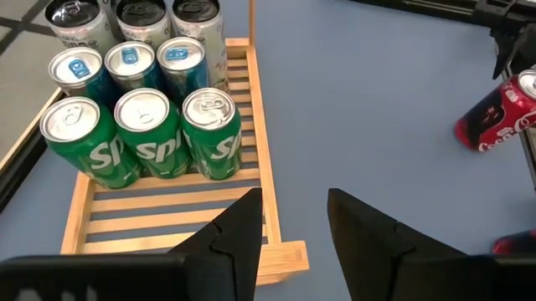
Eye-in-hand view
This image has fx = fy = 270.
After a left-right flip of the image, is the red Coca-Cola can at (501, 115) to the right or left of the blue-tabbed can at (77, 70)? Left.
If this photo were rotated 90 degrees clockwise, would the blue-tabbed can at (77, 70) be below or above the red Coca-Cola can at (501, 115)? Above.
